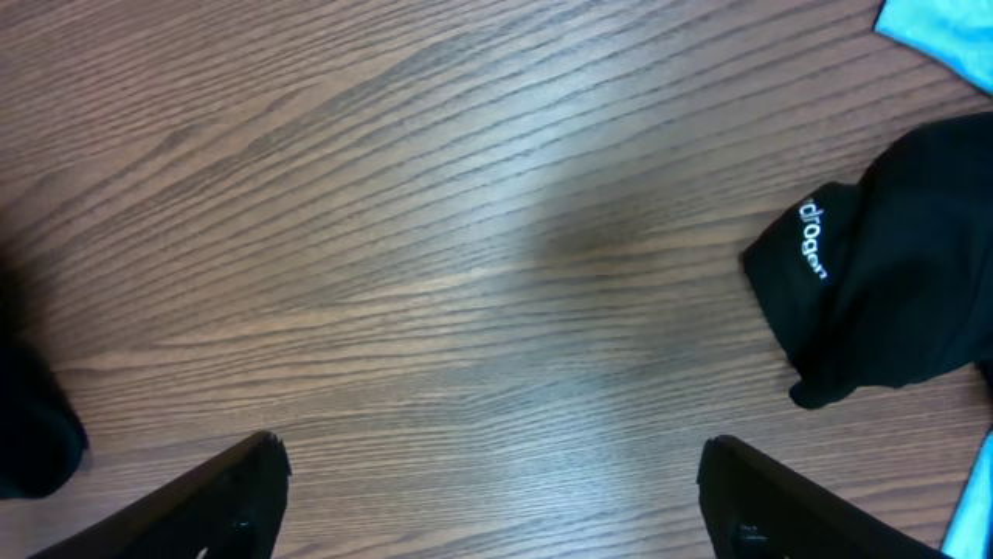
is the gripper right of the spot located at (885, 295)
no

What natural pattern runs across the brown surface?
It has a wood grain pattern of long, dark, wavy lines.

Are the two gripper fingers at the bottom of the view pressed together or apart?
Spread apart

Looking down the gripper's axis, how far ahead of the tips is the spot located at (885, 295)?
12.9 centimetres

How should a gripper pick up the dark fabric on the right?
Pinch a raised fold and lift gently

